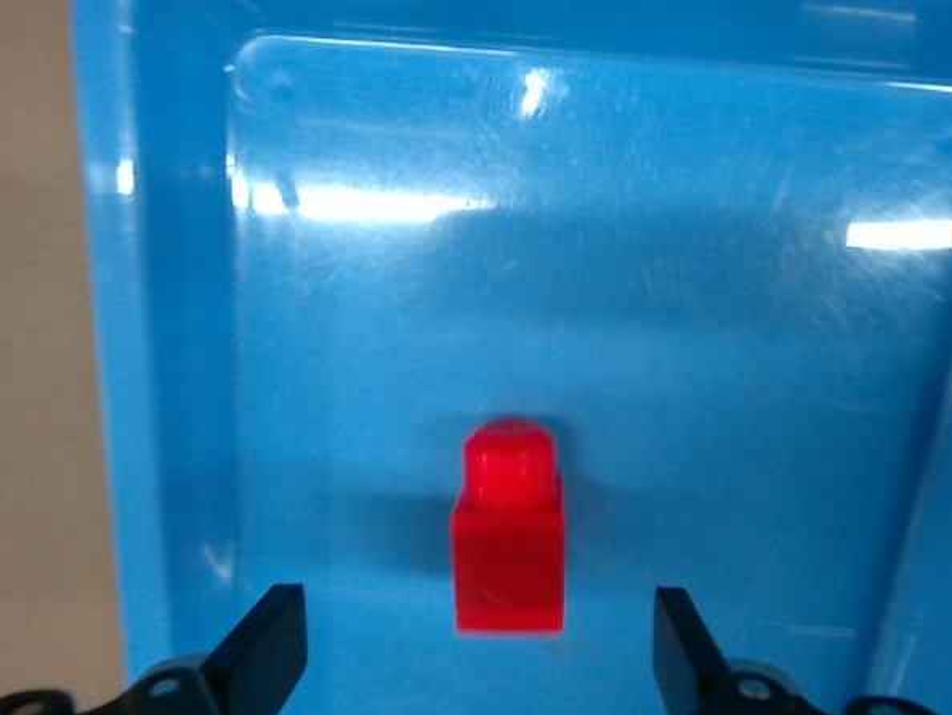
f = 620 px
Prompt: If the picture stays fixed, which way must the frame move to put the blue tray located at (707,239) in the centre, right or left?
a. left
b. right
Response: b

Prompt: For the part of the blue tray located at (707,239) to be kept by the crop, which half of the frame should be trimmed off, right or left?
a. left
b. right
Response: a

